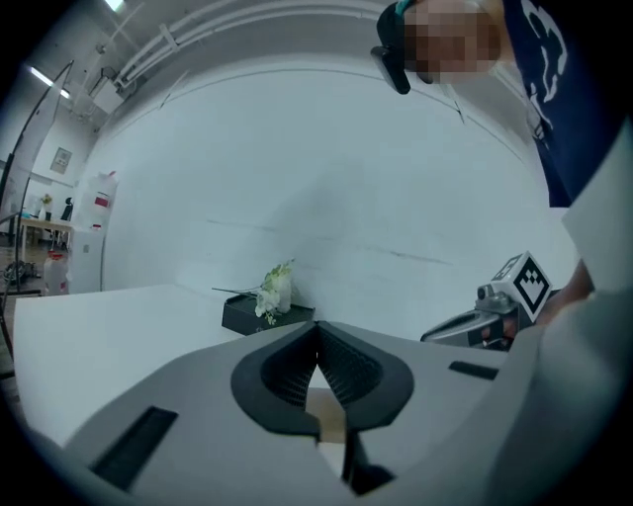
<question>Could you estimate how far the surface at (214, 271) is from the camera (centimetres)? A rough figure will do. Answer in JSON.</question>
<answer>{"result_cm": 52}</answer>
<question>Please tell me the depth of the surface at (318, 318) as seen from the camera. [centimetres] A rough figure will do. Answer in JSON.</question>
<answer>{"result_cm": 50}</answer>
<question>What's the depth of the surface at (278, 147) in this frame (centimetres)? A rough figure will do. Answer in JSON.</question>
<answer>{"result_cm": 55}</answer>
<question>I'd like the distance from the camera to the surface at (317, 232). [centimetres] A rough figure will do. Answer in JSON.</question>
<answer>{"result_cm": 52}</answer>
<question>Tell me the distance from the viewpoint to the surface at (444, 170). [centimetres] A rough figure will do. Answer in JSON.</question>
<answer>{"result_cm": 52}</answer>
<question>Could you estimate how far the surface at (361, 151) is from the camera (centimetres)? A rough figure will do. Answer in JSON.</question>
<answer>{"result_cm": 54}</answer>
